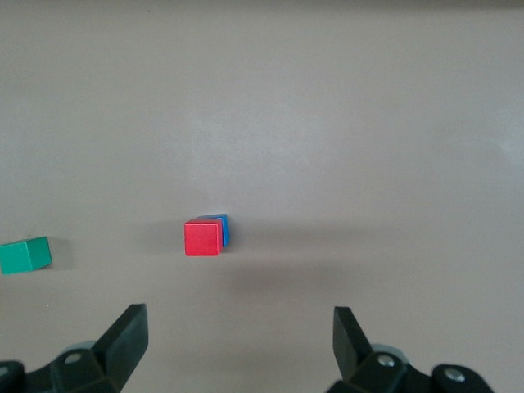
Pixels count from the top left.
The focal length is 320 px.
> If the red block at pixel 202,232 is pushed straight away from the green cube at pixel 24,255, which way does the red block at pixel 202,232 slide in the image, right or left? Format: JSON
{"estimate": "right"}
> After a horizontal flip of the picture, which one should I tell a viewer is the rightmost, the blue block at pixel 224,237 or the green cube at pixel 24,255? Format: JSON
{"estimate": "the green cube"}
